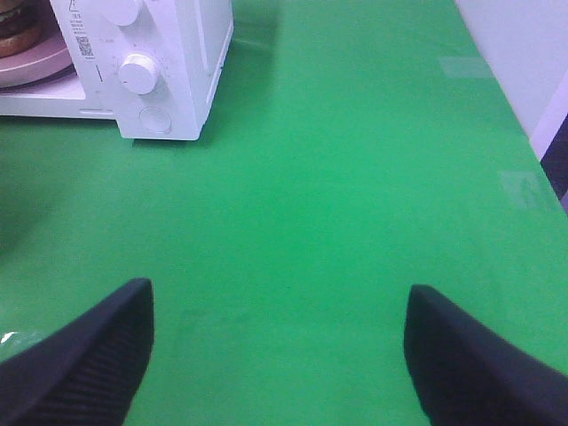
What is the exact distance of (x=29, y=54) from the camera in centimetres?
55.0

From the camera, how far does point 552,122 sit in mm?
535

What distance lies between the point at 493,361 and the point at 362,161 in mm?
448

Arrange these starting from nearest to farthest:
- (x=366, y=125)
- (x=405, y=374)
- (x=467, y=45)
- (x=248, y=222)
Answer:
(x=405, y=374) → (x=248, y=222) → (x=366, y=125) → (x=467, y=45)

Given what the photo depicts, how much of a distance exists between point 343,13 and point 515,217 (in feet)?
1.564

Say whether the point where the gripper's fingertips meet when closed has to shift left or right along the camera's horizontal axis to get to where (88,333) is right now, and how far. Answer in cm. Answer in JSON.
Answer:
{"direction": "left", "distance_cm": 3.7}

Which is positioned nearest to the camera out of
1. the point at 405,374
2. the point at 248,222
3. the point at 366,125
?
the point at 405,374

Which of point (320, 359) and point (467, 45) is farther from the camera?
point (467, 45)

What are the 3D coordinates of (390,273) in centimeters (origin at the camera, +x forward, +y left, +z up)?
(41.9, -10.0, -7.2)

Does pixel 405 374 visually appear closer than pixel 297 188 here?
Yes

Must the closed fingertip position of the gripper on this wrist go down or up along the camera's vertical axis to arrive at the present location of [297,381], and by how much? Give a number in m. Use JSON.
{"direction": "down", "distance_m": 0.114}

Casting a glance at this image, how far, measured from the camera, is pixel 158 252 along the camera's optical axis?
1.423 ft

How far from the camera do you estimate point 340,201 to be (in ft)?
1.578

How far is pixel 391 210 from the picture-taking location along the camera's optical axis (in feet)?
1.548

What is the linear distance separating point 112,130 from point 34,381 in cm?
53.3

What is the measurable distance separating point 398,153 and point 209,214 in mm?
235

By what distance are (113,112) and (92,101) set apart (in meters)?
0.023

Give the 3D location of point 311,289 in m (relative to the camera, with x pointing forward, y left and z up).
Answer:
(0.407, -0.025, -0.085)

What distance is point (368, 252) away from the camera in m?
0.435

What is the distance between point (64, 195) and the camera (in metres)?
0.484

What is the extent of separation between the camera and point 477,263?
0.428 m

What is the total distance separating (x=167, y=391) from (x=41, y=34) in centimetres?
50.0

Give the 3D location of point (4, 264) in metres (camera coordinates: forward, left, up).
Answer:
(0.424, 0.264, -0.063)

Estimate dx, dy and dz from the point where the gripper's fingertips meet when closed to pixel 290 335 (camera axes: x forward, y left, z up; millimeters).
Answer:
(257, -5, -86)

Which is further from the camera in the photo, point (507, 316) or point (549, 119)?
point (549, 119)

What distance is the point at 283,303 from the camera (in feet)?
1.304

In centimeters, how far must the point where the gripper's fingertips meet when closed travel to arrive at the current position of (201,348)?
27.5
